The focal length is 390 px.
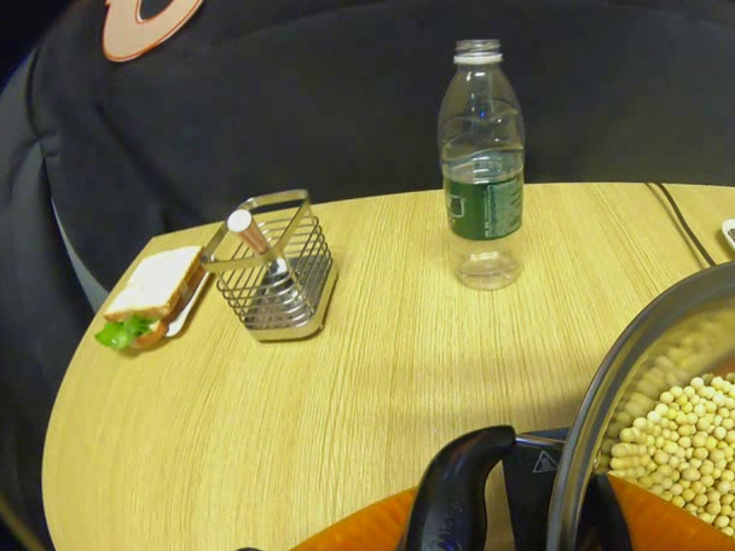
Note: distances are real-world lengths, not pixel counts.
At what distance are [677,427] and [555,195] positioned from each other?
0.351 metres

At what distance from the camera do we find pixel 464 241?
28.2 cm

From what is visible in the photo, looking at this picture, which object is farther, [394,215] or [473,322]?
[394,215]

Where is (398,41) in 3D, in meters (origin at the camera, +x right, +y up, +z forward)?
(0.005, 0.318, 0.391)

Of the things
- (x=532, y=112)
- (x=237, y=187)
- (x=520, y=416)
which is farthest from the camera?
(x=237, y=187)

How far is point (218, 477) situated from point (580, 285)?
1.083 ft

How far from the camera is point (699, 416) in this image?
12.0 centimetres

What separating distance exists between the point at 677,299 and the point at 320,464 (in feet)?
0.754

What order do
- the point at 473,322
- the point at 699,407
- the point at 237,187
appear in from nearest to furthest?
1. the point at 699,407
2. the point at 473,322
3. the point at 237,187

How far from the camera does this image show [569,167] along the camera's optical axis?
451mm

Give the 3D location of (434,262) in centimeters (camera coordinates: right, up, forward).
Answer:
(6.1, 1.3, 35.1)

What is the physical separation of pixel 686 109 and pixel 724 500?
52.1 cm

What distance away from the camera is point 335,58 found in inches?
16.64

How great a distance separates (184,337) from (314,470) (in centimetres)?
22.6

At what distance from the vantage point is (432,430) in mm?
218

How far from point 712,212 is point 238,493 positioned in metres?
0.558

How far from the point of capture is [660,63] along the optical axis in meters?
0.310

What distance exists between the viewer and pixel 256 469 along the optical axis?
0.233 m

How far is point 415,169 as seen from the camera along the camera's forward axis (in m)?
0.520

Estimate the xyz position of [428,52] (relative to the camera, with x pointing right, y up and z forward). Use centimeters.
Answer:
(4.4, 30.5, 39.5)

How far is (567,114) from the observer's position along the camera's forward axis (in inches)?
15.82

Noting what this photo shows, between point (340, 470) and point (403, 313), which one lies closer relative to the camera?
point (340, 470)

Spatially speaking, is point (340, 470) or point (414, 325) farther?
point (414, 325)
